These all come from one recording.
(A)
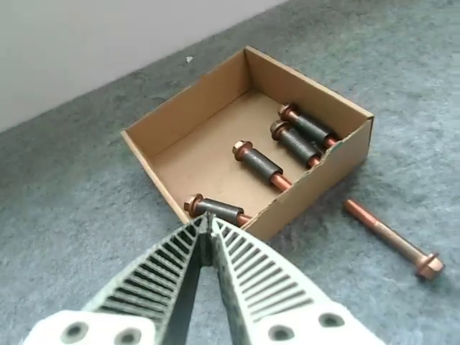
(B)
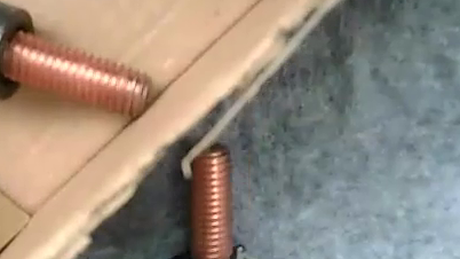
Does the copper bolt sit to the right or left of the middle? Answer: left
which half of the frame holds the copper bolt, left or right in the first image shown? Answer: right
